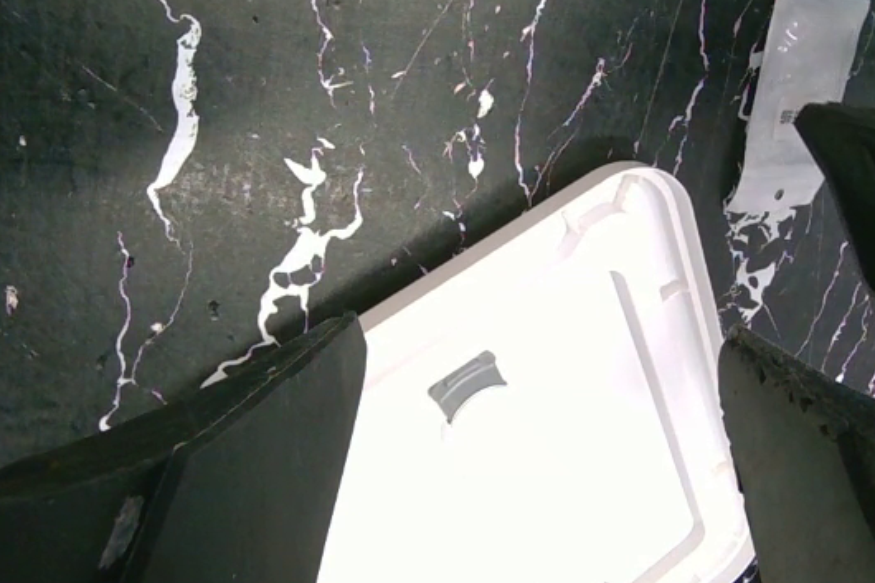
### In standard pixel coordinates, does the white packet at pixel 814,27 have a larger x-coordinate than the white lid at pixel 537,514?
yes

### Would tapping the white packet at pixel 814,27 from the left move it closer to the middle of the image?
no

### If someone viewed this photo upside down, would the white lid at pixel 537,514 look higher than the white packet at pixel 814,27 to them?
yes

